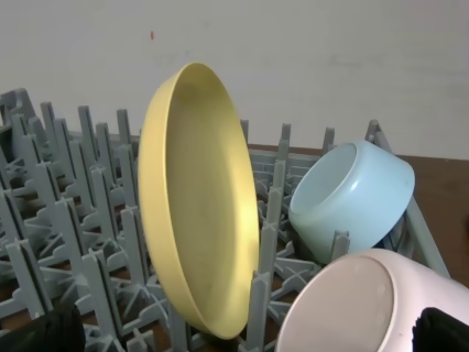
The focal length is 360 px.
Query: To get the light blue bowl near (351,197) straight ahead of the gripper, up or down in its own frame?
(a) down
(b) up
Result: a
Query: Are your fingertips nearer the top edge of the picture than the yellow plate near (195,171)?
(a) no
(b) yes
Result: a
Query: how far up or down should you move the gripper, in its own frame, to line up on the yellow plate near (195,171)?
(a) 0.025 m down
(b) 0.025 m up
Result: a
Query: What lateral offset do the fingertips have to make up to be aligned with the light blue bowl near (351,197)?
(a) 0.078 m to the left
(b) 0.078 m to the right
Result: b
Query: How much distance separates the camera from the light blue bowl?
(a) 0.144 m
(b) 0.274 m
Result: b
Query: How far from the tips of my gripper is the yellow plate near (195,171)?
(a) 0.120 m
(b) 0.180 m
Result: b
